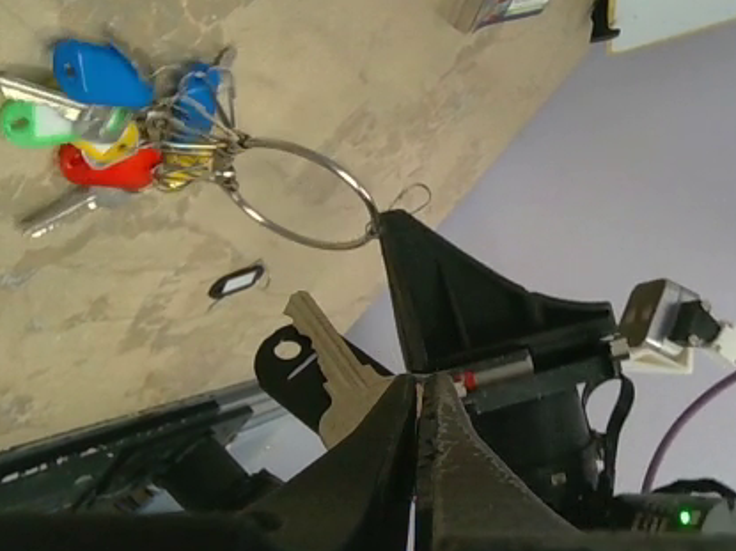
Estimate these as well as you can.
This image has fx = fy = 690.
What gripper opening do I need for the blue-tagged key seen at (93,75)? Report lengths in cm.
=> Roughly 2.2 cm.
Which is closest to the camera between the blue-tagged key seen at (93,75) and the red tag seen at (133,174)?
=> The blue-tagged key sits closer.
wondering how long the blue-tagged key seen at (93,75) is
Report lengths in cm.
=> Estimated 3.5 cm.
